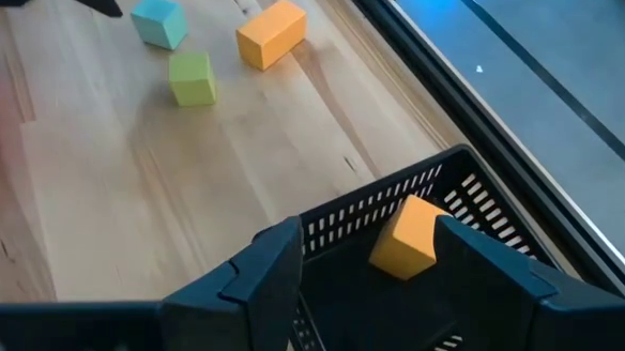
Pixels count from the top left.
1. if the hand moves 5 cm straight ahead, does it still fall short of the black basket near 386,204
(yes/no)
yes
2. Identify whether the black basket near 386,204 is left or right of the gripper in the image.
right
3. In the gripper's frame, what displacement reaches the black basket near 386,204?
2.2 cm to the right, then 5.0 cm down, then 12.1 cm forward
